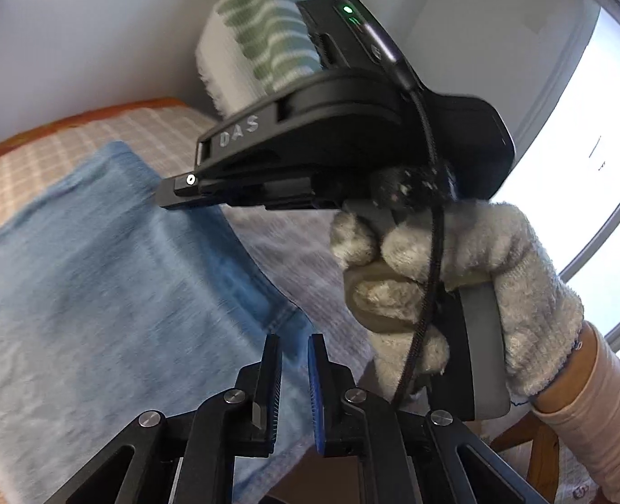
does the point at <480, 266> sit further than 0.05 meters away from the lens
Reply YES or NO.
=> YES
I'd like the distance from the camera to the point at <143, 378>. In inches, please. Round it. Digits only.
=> 6
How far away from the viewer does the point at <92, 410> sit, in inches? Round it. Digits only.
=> 5
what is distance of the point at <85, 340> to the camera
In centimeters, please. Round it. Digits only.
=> 15
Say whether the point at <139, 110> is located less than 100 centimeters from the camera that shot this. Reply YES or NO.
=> YES
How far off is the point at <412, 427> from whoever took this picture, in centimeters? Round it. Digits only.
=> 7
